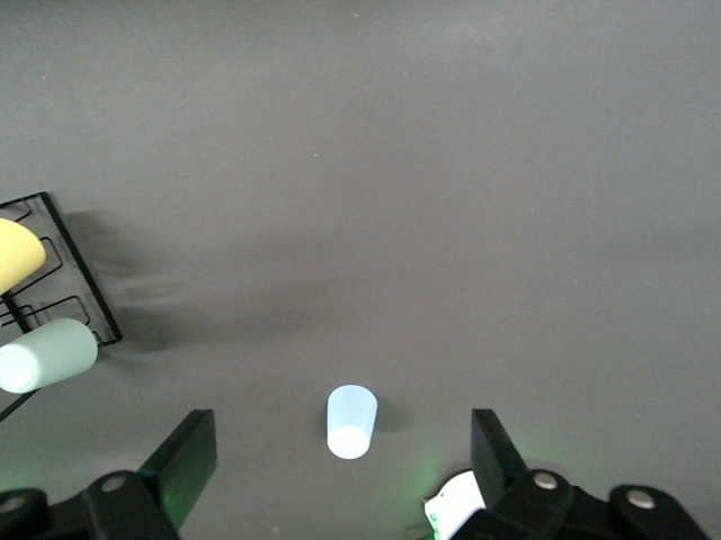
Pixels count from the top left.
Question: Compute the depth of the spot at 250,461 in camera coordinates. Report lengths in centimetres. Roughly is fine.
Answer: ~72 centimetres

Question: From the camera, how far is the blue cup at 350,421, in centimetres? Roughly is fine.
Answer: ~60 centimetres

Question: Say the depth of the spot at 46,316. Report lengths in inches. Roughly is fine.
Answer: ~25 inches

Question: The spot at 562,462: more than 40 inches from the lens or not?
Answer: no

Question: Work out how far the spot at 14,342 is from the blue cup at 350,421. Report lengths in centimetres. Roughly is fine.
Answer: ~41 centimetres

